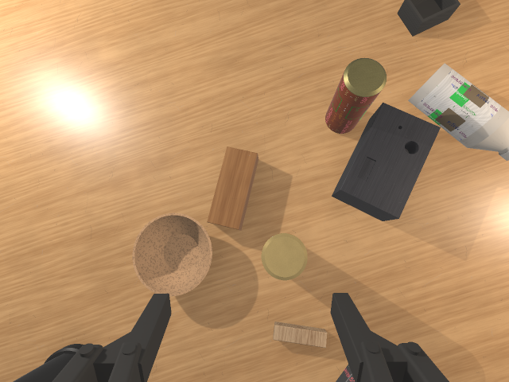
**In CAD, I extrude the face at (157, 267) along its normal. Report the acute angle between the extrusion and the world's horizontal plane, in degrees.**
42

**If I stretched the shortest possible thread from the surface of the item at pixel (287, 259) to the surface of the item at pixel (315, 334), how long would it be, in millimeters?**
79

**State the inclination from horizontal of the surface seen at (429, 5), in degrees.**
1

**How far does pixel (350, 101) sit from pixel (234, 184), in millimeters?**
201

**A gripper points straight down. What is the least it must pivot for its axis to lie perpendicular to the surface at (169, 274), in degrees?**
46

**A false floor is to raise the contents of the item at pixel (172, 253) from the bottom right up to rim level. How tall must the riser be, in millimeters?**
42

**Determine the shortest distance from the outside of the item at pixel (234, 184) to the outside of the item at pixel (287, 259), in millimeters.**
46

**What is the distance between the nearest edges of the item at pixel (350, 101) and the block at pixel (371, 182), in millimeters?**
16

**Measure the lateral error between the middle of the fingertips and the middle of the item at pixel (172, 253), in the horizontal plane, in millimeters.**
137

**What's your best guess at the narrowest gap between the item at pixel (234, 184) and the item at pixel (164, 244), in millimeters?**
9

